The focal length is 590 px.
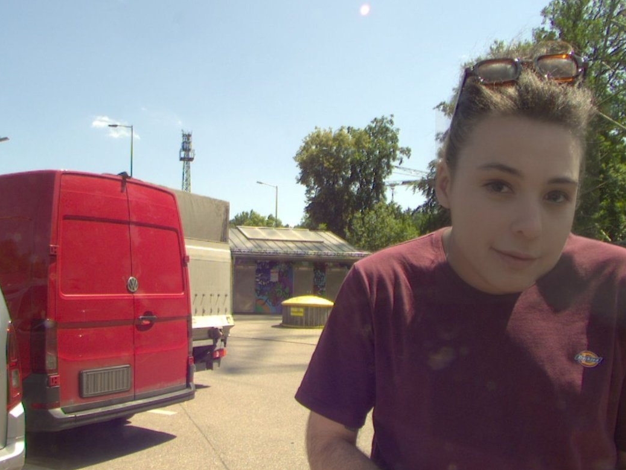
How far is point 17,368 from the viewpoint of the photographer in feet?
12.2

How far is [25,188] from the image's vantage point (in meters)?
4.86

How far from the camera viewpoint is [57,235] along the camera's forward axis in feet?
15.3

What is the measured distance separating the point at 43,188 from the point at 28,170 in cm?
23

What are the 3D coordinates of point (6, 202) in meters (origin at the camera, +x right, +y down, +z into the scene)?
(-2.86, -0.29, 4.94)

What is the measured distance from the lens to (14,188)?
16.1 feet

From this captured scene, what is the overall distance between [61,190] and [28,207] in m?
0.35

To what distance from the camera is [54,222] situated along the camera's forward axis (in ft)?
15.3

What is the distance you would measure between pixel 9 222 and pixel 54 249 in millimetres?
693

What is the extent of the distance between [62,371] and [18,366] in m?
0.91

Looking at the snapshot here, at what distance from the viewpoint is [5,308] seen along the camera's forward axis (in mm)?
3651

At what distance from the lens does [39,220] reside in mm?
4720

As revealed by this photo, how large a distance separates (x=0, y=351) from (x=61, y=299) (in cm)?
109

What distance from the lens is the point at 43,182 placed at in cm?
480

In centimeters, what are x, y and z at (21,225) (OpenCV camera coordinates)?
(-265, -9, 480)

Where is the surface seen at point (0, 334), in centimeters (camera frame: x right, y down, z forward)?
(-214, 62, 357)

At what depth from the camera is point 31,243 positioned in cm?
469
